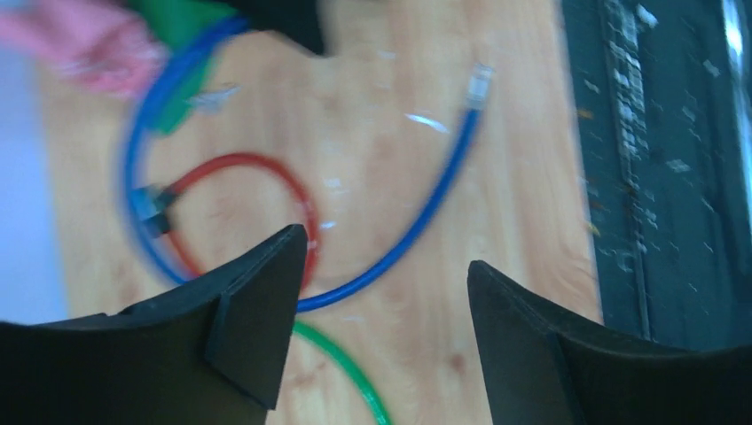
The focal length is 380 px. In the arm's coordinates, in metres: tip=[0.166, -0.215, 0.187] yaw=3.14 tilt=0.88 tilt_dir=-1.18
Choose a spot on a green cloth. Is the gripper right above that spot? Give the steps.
Green cloth: pixel (189, 21)
Spot straight below the gripper: (476, 224)
Error right in the image ≈ -0.310 m
Error up in the image ≈ 0.204 m
Image right, in the arm's axes = (cos(yaw), sin(yaw)) = (cos(3.14), sin(3.14)) = (-1.000, 0.002)
Image up, in the arm's axes = (-sin(yaw), cos(yaw)) = (-0.002, -1.000)
Move = error right · image right + error up · image up = -0.310 · (-1.000, 0.002) + 0.204 · (-0.002, -1.000) = (0.310, -0.205) m
New position = tip + move = (0.166, -0.215) + (0.310, -0.205) = (0.476, -0.420) m
Distance to move = √(0.310² + (-0.205)²) = 0.372 m
Lined up (within 0.02 m)? 0.372 ≥ 0.02, so no
